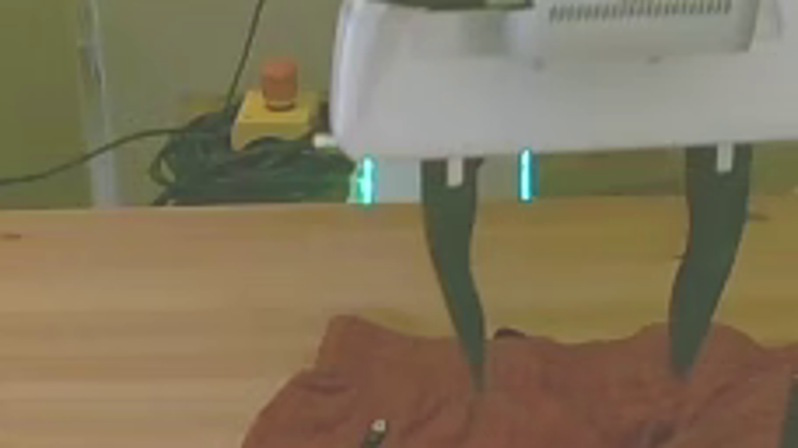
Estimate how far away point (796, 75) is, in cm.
52.9
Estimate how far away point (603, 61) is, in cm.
52.6
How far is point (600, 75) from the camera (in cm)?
52.7
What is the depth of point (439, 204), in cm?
55.1
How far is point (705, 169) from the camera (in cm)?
54.6
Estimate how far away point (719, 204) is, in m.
0.550
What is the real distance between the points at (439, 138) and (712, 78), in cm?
10.6
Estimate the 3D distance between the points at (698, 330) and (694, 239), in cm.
3.9
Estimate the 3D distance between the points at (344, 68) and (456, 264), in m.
0.093
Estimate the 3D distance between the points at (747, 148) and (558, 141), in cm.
7.7
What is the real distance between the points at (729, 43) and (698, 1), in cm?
2.0
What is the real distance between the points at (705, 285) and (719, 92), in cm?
7.9
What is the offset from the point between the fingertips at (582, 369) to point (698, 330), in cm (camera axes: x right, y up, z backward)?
4.3, 1.6, 1.5
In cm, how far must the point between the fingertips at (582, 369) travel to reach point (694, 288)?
5.6
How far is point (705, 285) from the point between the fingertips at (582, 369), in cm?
6.0
